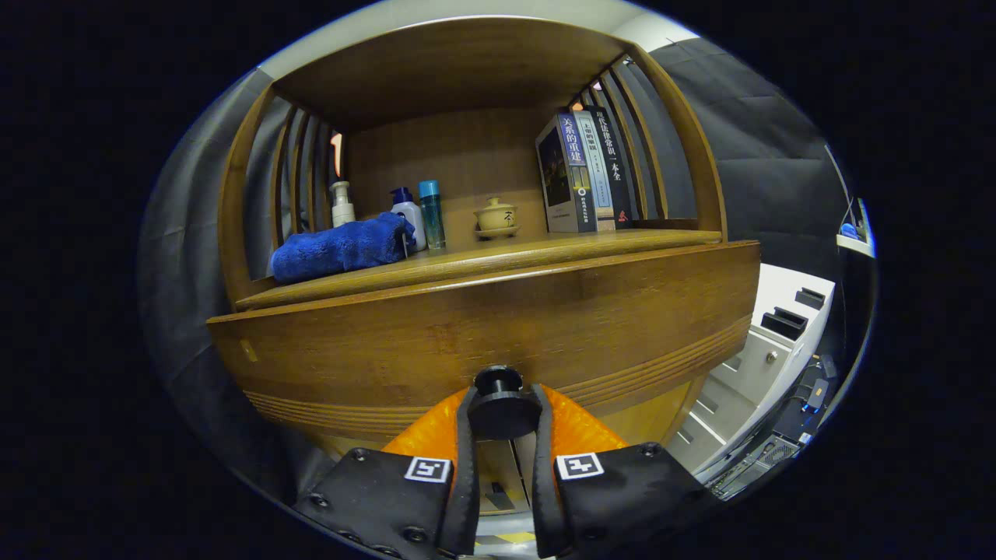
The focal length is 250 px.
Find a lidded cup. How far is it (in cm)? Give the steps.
Pixel: (496, 216)
Edge pixels: (476, 219), (517, 215)
Span in pixels = sqrt((517 - 476)^2 + (219 - 215)^2) = 41 px
True span: about 7.7 cm
Distance = focal length * true span / span in pixels = 250 * 7.7 / 41 = 47.0 cm
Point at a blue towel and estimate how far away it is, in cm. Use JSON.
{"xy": [340, 247], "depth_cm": 22.9}
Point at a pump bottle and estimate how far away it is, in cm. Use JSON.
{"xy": [341, 204], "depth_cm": 39.4}
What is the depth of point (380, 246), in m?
0.242
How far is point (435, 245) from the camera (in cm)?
46.3
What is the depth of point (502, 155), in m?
0.502
